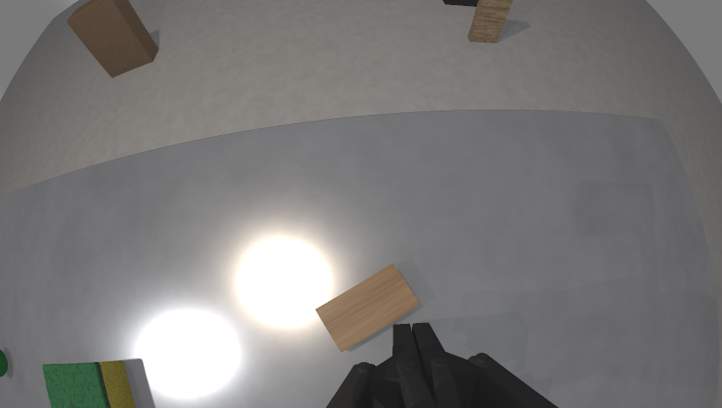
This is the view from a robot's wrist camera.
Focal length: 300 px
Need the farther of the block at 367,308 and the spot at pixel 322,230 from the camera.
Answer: spot at pixel 322,230
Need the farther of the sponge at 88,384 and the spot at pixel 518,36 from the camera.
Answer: spot at pixel 518,36
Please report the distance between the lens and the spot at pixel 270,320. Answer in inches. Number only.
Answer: 7.1
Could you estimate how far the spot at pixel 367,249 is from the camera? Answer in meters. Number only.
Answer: 0.196
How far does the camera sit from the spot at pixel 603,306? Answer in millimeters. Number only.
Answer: 172
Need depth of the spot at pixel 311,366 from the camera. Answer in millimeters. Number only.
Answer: 169
